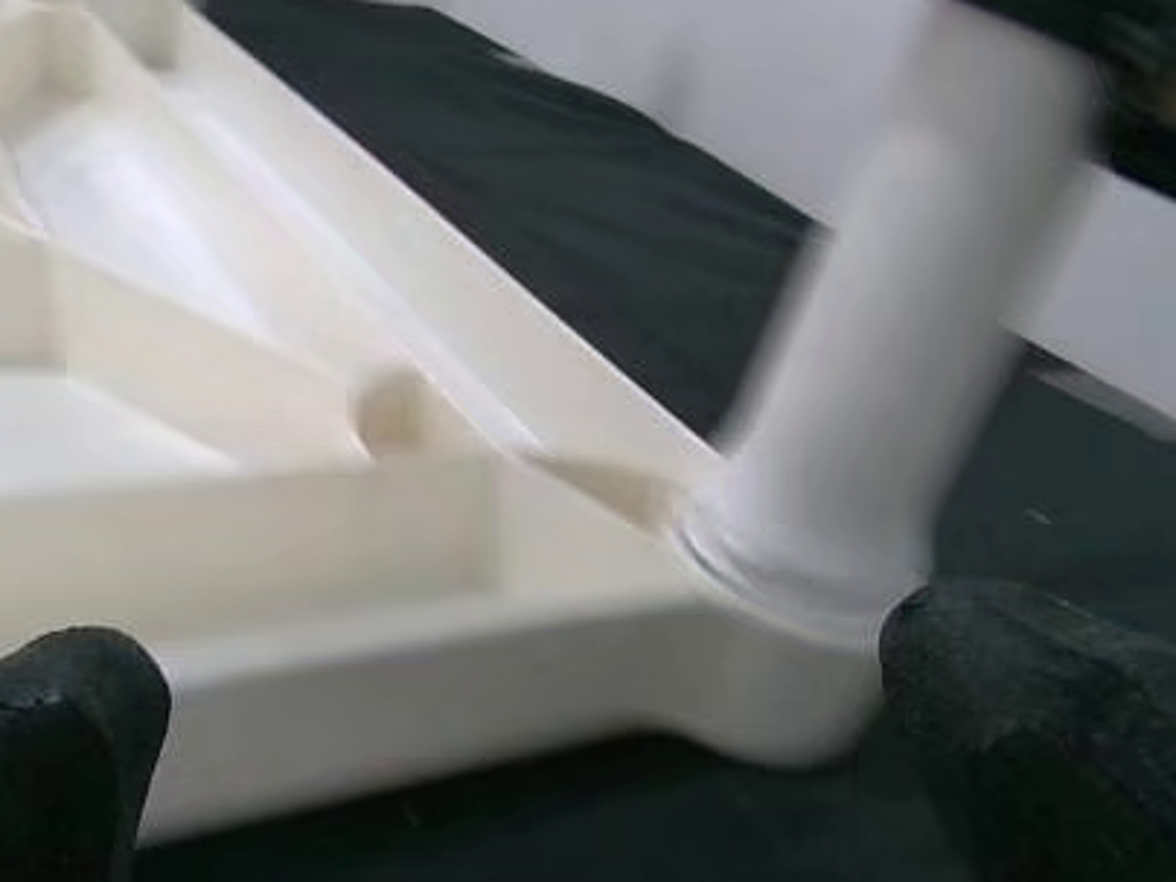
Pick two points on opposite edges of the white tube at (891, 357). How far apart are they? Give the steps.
Actual size ~ 12.2 cm
Edges: (774, 617), (1037, 36)
Size in pixels = sqrt((1037 - 774)**2 + (617 - 36)**2) = 638 px
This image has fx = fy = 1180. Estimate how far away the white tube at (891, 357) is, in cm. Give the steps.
Distance from the camera = focal length * actual size / size in pixels = 1180 * 12.2 / 638 = 22.6 cm
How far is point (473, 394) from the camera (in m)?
0.340
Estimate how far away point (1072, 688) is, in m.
0.078
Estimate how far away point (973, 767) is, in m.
0.085
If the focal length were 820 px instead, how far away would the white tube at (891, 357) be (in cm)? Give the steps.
Distance from the camera = focal length * actual size / size in pixels = 820 * 12.2 / 638 = 15.7 cm
